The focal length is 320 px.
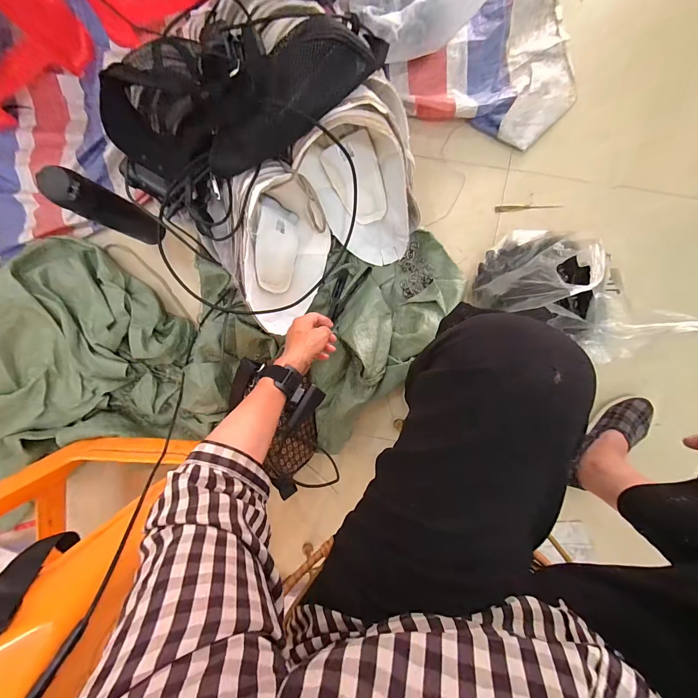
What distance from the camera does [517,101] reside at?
62.2 cm

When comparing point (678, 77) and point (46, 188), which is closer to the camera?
point (46, 188)

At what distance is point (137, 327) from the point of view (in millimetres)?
636

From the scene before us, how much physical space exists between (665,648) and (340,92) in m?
0.751

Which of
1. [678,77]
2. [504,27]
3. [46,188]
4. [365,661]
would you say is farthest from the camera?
[678,77]

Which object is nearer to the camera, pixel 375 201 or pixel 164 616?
pixel 164 616

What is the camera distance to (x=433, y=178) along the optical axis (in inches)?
25.58

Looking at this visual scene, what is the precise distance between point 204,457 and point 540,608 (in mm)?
333

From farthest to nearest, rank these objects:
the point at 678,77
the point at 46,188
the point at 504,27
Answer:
the point at 678,77 > the point at 504,27 > the point at 46,188

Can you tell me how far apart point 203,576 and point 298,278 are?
49.6 cm

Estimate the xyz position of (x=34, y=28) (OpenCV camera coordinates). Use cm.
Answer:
(-62.4, -63.6, 62.3)

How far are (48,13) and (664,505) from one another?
137.6cm

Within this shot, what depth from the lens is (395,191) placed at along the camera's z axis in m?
0.570

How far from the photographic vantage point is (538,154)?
656 mm

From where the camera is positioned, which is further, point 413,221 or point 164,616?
point 413,221

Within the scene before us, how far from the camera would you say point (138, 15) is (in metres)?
0.718

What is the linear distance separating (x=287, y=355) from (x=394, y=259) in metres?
0.335

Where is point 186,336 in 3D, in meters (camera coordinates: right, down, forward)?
(-0.355, -0.029, 0.687)

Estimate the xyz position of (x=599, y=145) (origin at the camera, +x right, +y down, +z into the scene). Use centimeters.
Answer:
(52.0, -42.3, 65.6)

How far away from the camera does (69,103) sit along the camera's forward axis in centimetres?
68.8

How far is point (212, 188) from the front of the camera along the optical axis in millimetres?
528

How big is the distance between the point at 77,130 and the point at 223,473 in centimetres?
84.6

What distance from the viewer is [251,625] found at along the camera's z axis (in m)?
0.189
